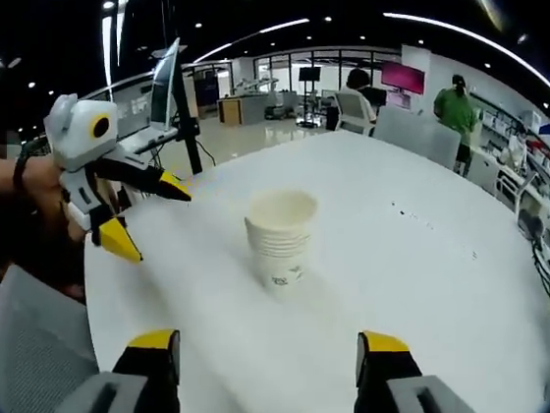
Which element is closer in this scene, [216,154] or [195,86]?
[216,154]

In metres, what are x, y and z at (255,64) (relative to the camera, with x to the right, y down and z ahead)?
(-0.542, -4.514, 5.339)

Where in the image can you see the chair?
[35,365]

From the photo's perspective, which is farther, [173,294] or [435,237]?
[435,237]

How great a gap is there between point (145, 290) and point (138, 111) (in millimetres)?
5902

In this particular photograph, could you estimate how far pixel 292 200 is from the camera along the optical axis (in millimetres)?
220

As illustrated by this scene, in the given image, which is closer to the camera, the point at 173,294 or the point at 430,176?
the point at 173,294

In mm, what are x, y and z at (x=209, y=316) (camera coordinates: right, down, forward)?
(-82, 135, 221)

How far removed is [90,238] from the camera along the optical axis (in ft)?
1.158

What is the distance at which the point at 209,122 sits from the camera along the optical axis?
563.5 cm

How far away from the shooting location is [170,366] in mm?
59

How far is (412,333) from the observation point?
0.179 m

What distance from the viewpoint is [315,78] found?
11.384ft

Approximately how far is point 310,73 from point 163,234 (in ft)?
13.968

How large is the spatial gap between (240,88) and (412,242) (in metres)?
5.459

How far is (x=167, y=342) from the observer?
7.4 cm

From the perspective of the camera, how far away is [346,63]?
4224mm

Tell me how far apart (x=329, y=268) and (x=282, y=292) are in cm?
7.9
